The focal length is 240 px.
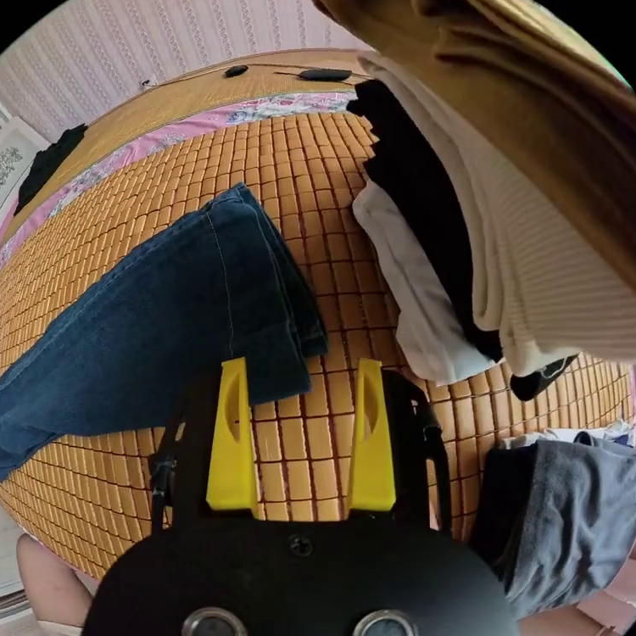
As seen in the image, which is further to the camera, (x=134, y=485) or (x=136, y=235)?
(x=136, y=235)

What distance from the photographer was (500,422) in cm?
20.0

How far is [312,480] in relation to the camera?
19.0 centimetres

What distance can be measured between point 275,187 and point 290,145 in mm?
124

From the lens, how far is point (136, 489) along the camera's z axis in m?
0.180

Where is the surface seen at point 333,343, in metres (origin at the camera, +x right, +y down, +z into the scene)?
(0.016, 0.026, 0.238)

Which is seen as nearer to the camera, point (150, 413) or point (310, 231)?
point (150, 413)

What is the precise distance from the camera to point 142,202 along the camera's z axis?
0.348 m

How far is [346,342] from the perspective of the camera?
23.9 centimetres

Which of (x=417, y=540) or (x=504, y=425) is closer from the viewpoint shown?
(x=417, y=540)

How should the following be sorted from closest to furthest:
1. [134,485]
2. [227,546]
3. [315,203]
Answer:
[227,546], [134,485], [315,203]

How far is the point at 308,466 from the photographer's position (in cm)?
19.5

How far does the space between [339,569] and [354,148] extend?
47.8 cm

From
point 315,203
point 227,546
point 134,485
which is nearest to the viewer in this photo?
point 227,546

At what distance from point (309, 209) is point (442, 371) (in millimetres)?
250

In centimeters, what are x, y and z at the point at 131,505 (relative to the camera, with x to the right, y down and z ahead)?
(-22.9, 21.9, 17.2)

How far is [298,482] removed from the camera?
0.189 m

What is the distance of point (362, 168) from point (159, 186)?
359 mm

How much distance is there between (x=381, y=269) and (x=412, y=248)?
0.128 feet

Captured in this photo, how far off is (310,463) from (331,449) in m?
0.024

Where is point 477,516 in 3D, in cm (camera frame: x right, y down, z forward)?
(17.5, 19.7, 15.9)

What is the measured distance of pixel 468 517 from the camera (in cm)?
16.2

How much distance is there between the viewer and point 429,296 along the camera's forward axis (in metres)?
0.209
